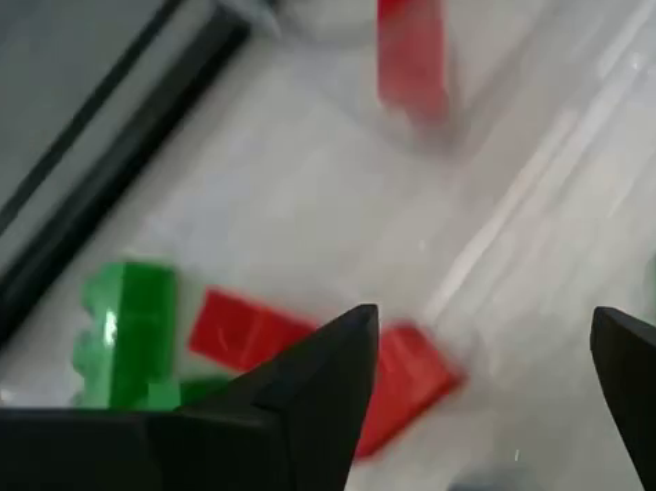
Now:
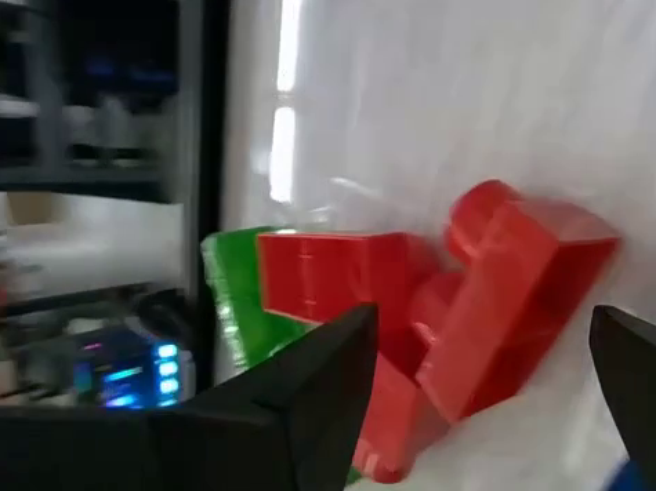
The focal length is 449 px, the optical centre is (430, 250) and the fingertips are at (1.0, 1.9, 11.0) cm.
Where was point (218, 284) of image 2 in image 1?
[110, 306]
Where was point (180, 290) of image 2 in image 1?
out of view
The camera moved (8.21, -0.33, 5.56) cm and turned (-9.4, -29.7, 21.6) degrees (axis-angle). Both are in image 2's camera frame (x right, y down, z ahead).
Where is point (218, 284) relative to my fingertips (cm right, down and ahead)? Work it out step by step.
Same point in image 1: (110, 306)
Lens distortion: small
Corrected for the turn = (110, 306) rotated by (9.4, 29.7, -21.6) degrees = (404, 282)
Parallax in x = 404 - 218 = 186 px
Pixels from centre = 404 - 430 = -26 px
Depth = (focal length * move right - pixels from centre * move ahead) / parallax = (449 * 8.21 - (-26) * 5.56) / 186 = (3686.29 - (-144.56)) / 186 = 3830.85 / 186 = 20.6 cm
Right of the camera = (x - centre x) * depth / focal length = (218 - 430) * 20.6 / 449 = -9.7 cm
Down from the camera = (y - centre y) * depth / focal length = (284 - 250) * 20.6 / 449 = 1.6 cm
From the fingertips = (right, down, depth) - fingertips = (-9.7, 1.6, 20.6) - (1.0, 1.9, 11.0) = (-10.7, -0.3, 9.6) cm
Between the fingers? no
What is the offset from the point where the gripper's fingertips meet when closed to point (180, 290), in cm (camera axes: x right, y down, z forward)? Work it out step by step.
Same point in image 1: out of view, so can't triangulate
Estimated depth ≈ 29.0 cm
Right of the camera ≈ -16.3 cm
Down from the camera ≈ 2.6 cm
From the fingertips = (right, down, depth) - fingertips = (-16.3, 2.6, 29.0) - (1.0, 1.9, 11.0) = (-17.3, 0.7, 18.0) cm
Between the fingers? no
